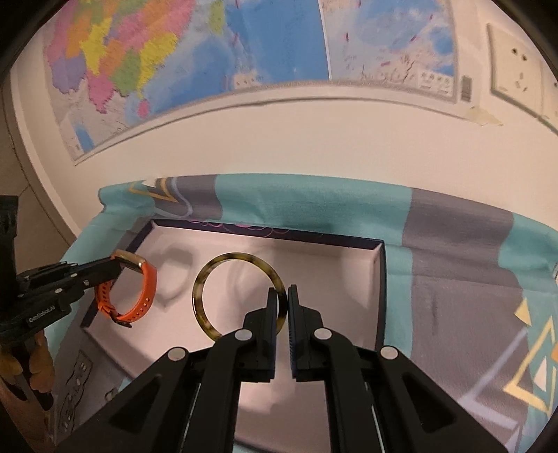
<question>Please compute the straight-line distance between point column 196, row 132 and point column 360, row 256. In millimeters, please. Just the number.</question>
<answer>261</answer>
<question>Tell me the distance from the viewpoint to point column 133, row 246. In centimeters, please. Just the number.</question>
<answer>24.3</answer>
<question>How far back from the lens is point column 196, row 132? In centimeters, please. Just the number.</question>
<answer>25.2</answer>
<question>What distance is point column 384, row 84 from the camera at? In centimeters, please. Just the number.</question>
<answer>14.6</answer>
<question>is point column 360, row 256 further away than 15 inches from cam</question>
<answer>no</answer>
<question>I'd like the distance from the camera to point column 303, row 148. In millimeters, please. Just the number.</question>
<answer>229</answer>
